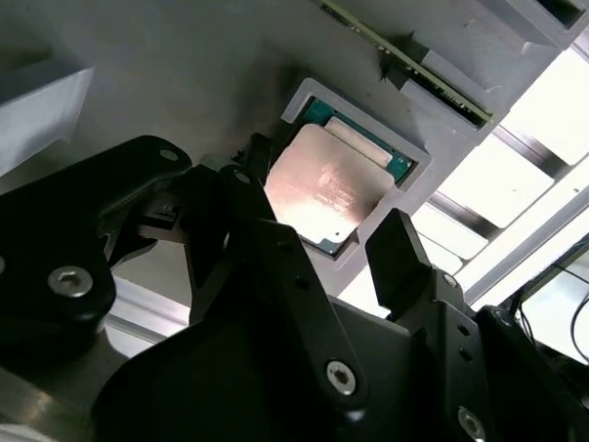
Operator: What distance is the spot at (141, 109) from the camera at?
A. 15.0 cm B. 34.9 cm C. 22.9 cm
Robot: A
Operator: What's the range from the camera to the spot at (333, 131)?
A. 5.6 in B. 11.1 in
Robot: A
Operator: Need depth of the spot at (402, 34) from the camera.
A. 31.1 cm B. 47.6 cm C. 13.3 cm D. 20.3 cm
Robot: C
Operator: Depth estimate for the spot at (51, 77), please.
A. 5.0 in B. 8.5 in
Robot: A
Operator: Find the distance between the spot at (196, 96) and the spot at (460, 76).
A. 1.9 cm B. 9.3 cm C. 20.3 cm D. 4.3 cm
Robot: B
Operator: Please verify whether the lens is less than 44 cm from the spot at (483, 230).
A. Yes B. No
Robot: A
